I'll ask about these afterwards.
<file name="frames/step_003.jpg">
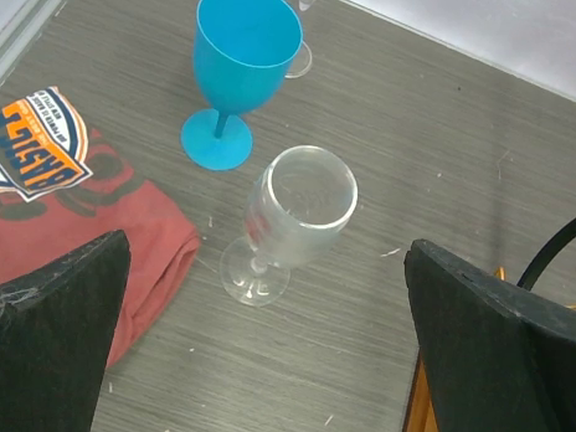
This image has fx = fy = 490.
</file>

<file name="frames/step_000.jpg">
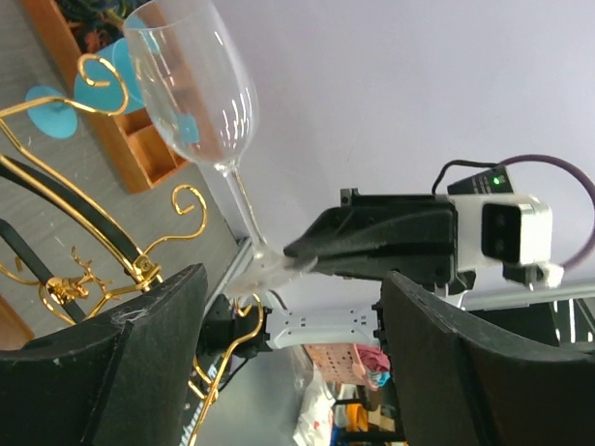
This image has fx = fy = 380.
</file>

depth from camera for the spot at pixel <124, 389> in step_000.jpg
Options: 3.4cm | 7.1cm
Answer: 7.1cm
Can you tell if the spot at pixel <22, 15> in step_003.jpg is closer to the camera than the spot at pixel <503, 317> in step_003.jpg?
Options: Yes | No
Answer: No
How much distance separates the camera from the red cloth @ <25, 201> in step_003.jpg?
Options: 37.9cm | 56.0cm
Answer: 37.9cm
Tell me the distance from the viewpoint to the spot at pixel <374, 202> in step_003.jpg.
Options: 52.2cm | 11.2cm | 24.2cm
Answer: 52.2cm
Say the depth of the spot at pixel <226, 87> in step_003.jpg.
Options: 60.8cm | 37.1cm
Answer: 37.1cm
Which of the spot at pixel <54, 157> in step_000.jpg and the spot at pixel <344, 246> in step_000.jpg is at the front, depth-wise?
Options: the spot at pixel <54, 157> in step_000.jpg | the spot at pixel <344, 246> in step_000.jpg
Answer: the spot at pixel <344, 246> in step_000.jpg
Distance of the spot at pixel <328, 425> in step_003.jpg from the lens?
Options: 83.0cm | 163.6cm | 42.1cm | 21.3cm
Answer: 42.1cm
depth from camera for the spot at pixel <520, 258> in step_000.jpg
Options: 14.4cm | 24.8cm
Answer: 24.8cm
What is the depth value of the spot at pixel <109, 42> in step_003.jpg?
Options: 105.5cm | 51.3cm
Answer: 51.3cm
